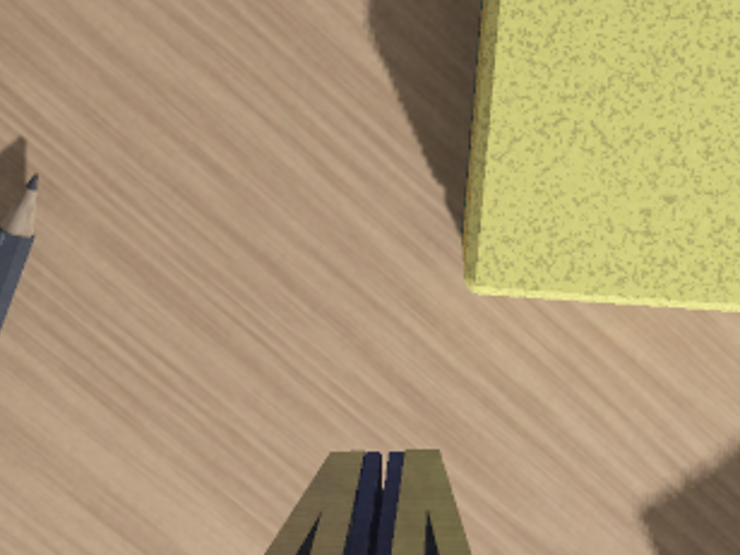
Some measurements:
Query: Which one's nearer, the sponge near (669, 13) or the spot at (178, 239)? Format: JSON
Result: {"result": "sponge near (669, 13)"}
Query: Estimate the true distance between the sponge near (669, 13) and the spot at (178, 239). Measure in millimeters. Format: JSON
Result: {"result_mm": 103}
Query: I want to know how far the spot at (587, 409) is from the camera. Measure in millimeters. Format: JSON
Result: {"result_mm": 289}
Query: For the log: distance between the spot at (616, 332) and the spot at (392, 277) (millimeters)? Format: JSON
Result: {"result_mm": 45}
Query: distance the spot at (563, 462) and the spot at (407, 104)
Measure in millimeters. Format: JSON
Result: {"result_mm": 80}
Query: How far would I have to move to get from the spot at (587, 409) to the spot at (731, 215) in a straight line (millimeters)? Format: JSON
Result: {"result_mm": 59}
Query: what is distance of the spot at (731, 215) to the camera
Measure in millimeters. Format: JSON
Result: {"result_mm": 248}
